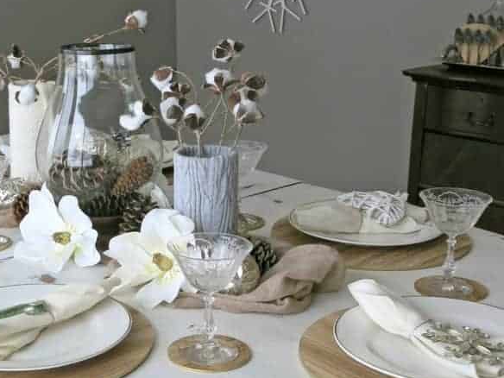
Question: How far from the white dinner plate at (50, 339) is the vintage etched coupe glass at (208, 280)? Tell me briefly.
Answer: ~23 cm

Question: What would a ruler say the glass vase at (97, 126) is, lengthwise? Tell me briefly.
Answer: Somewhere around 27 cm.

Question: I need the length of the vintage etched coupe glass at (208, 280). Tell me briefly.
Answer: About 17 cm.

Question: Can you tell me whether the glass vase at (97, 126) or the vintage etched coupe glass at (208, 280) is closer to the camera? Answer in a sentence.
Answer: The vintage etched coupe glass is in front.

